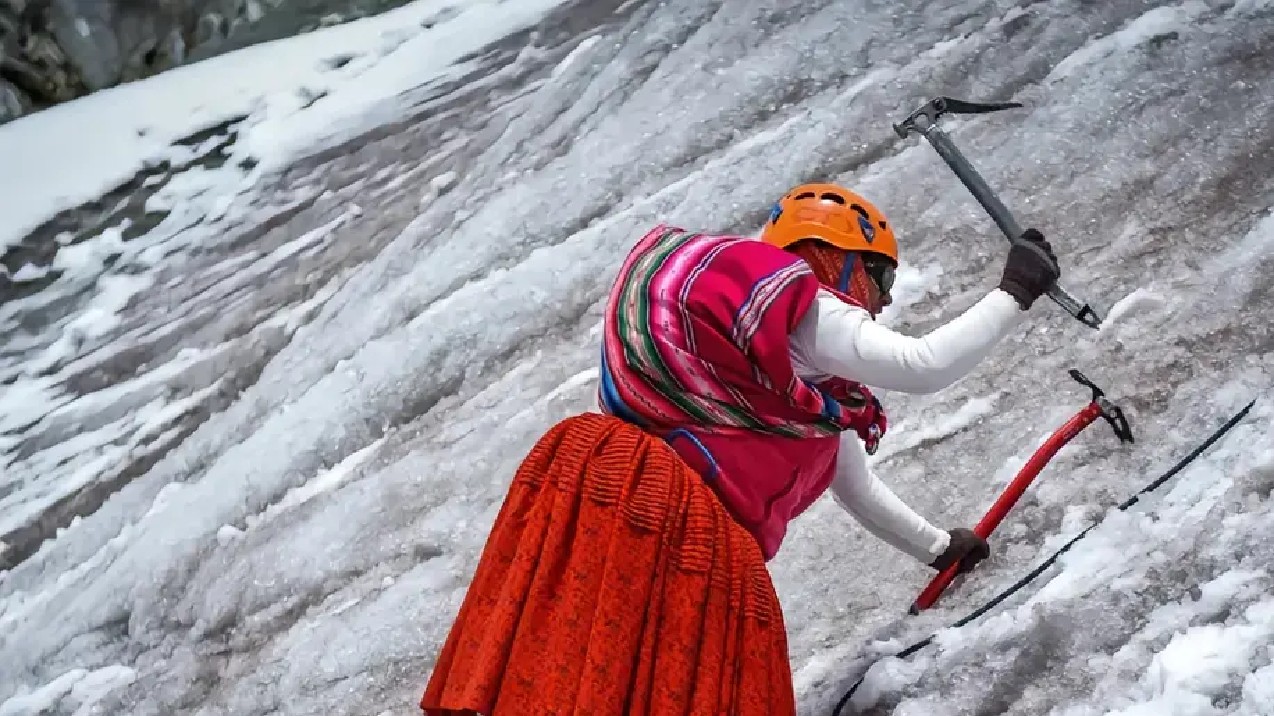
camera depth of the woman climbing ice at column 673, row 574 (m):
3.3
farther of the orange pleated skirt at column 630, row 640 and the red ice axe at column 1031, row 473:
red ice axe
point-to-point distance the orange climbing helmet at column 829, row 221–the orange pleated skirt at column 630, row 640 (m):
0.8
Euclidean the woman climbing ice at column 673, row 574–the point at column 1178, row 296 (m):
1.6
depth margin the point at column 1178, row 296 over the orange climbing helmet at column 829, row 221 (m):
0.8
